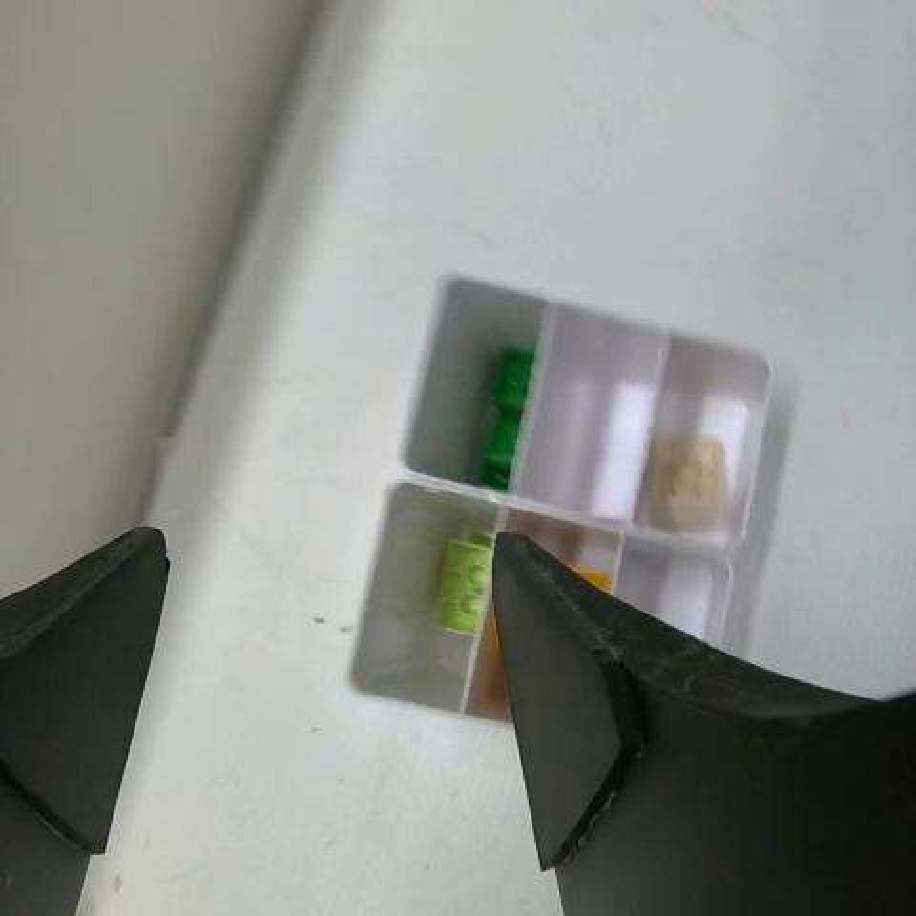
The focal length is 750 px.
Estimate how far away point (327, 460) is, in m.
0.49
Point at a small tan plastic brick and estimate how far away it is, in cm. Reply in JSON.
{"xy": [691, 462], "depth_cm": 39.0}
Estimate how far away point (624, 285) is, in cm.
44.1
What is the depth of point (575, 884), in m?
0.09
